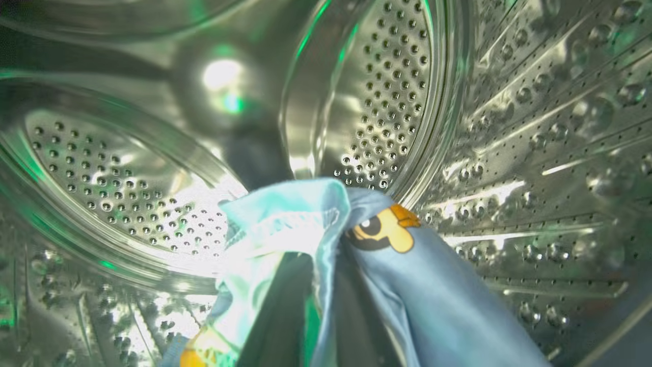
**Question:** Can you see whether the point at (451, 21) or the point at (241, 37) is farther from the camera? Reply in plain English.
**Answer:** Of the point at (451, 21) and the point at (241, 37), the more distant from the viewpoint is the point at (451, 21).

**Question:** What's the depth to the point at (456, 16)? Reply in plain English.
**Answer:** The camera depth at the point at (456, 16) is 25.8 centimetres.

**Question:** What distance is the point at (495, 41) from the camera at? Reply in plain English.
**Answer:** Seen from the camera, the point at (495, 41) lies at a depth of 23.2 centimetres.

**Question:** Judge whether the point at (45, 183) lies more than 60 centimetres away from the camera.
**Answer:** no

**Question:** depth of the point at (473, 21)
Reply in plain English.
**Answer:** In this image, the depth of the point at (473, 21) is roughly 24.9 centimetres.

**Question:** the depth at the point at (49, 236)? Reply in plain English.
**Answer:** The estimated depth of the point at (49, 236) from the camera is 25.2 centimetres.

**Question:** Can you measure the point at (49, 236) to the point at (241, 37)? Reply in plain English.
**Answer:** The point at (49, 236) and the point at (241, 37) are 29.2 centimetres apart.

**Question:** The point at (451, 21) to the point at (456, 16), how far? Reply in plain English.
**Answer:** Measured point to point, the point at (451, 21) and the point at (456, 16) are 0.6 centimetres apart.

